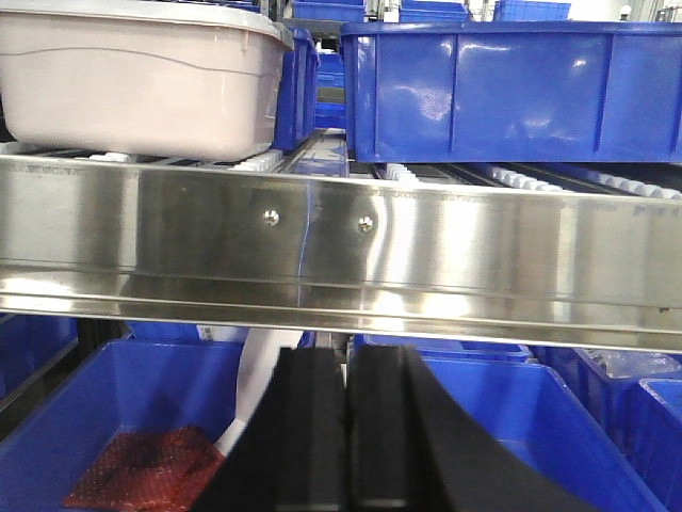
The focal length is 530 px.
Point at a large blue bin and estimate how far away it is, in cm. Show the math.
Position in the image: (512, 90)
Endpoints: (510, 22), (510, 161)
Span in pixels = 161 − 22 = 139 px
True span ≈ 16.7 cm
Depth = focal length × true span ÷ span in pixels = 530 × 16.7 ÷ 139 = 63.7 cm
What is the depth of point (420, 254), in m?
0.327
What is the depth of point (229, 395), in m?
1.002
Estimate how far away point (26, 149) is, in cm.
56.4
